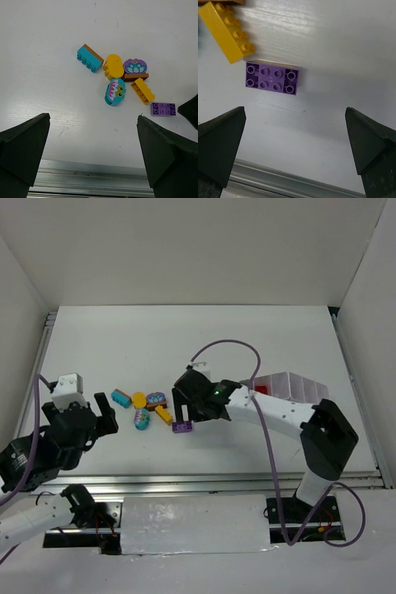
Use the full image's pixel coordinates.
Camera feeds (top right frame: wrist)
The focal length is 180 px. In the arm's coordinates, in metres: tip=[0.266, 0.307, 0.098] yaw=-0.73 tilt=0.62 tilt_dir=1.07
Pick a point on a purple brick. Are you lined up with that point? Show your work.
Purple brick: pixel (271, 77)
Spot straight below the gripper: (307, 87)
Gap right in the image ≈ -0.039 m
Gap up in the image ≈ 0.015 m
Image right, in the arm's axes = (cos(yaw), sin(yaw)) = (cos(-0.73), sin(-0.73)) = (0.745, -0.667)
Image up, in the arm's axes = (-sin(yaw), cos(yaw)) = (0.667, 0.745)
Move = gap right · image right + gap up · image up = -0.039 · (0.745, -0.667) + 0.015 · (0.667, 0.745) = (-0.019, 0.037) m
New position = tip + move = (0.266, 0.307) + (-0.019, 0.037) = (0.247, 0.344) m
Length of the move = √((-0.019)² + 0.037²) = 0.042 m
Lined up (within 0.02 m)? 0.042 ≥ 0.02, so no
